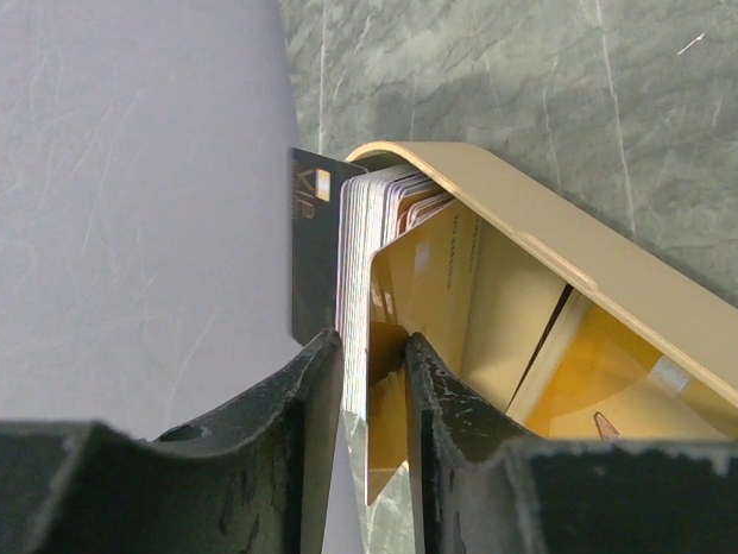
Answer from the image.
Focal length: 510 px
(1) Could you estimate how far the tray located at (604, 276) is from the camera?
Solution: Roughly 11.1 centimetres.
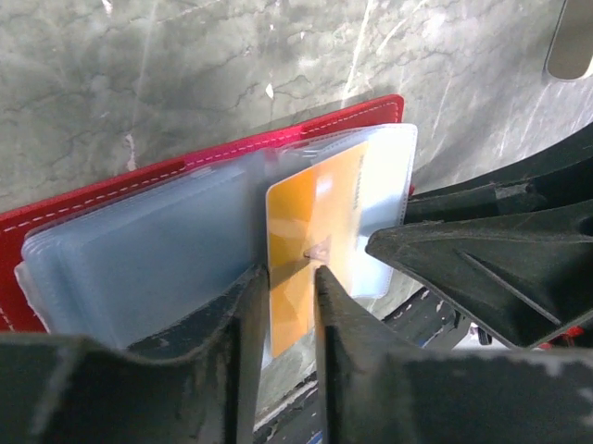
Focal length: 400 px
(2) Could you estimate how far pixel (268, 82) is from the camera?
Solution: Roughly 12.9 centimetres.
